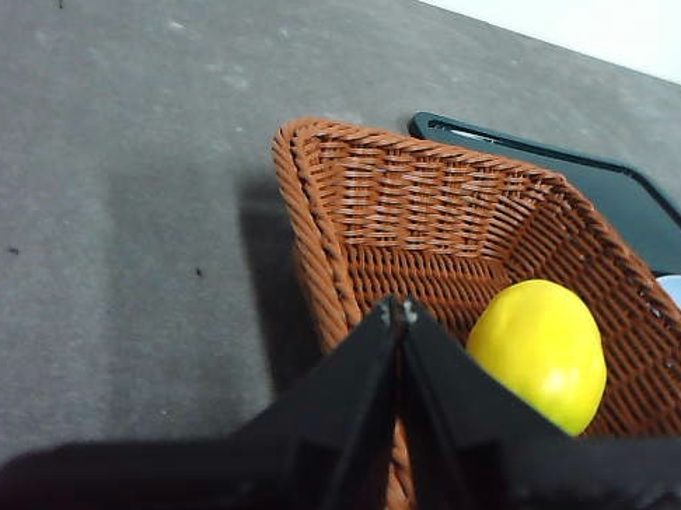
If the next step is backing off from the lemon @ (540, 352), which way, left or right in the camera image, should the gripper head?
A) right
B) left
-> B
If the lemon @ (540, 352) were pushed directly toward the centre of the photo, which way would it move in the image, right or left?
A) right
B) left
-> B
